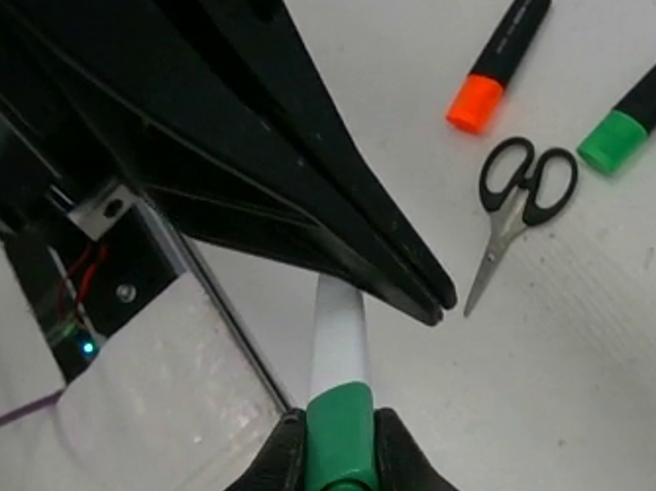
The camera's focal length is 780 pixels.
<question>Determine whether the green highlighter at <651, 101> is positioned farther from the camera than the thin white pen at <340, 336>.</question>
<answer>Yep.</answer>
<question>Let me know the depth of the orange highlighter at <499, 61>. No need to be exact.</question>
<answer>About 50 cm.</answer>
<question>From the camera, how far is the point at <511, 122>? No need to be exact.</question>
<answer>About 50 cm.</answer>
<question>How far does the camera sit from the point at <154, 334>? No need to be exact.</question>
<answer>About 53 cm.</answer>
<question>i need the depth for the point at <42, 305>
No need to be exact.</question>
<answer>About 59 cm.</answer>
